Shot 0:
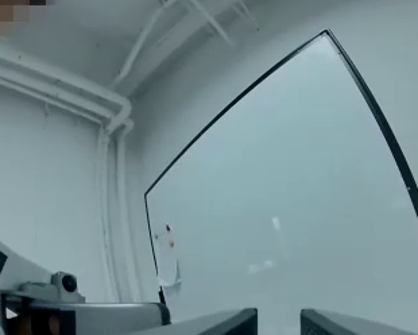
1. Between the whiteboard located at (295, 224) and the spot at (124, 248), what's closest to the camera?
The whiteboard located at (295, 224) is nearer the lens.
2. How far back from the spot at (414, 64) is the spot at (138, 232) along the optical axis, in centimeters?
About 112.8 centimeters further away.
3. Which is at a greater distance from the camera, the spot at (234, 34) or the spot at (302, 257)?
Probably the spot at (234, 34).
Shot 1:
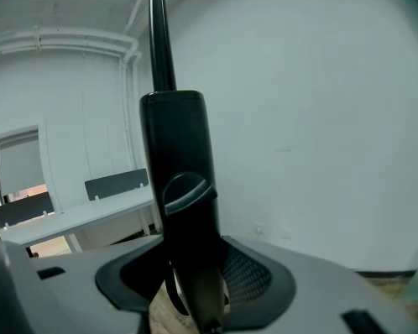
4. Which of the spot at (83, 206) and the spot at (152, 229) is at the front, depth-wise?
That's the spot at (83, 206).
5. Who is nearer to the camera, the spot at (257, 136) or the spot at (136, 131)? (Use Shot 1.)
The spot at (257, 136), by the look of it.
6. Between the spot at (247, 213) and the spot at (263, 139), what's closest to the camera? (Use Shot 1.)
The spot at (263, 139), by the look of it.
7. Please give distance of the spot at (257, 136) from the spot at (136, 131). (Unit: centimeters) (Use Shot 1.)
Around 157.6 centimeters.
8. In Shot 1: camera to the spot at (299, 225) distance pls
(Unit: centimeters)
84.6 centimeters, roughly.
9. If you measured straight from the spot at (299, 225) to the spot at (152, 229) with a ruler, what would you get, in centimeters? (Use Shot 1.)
I get 193.0 centimeters.
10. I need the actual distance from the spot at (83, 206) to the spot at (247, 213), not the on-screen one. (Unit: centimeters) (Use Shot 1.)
They're about 167.8 centimeters apart.
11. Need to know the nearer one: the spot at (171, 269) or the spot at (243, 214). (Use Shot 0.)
That's the spot at (243, 214).
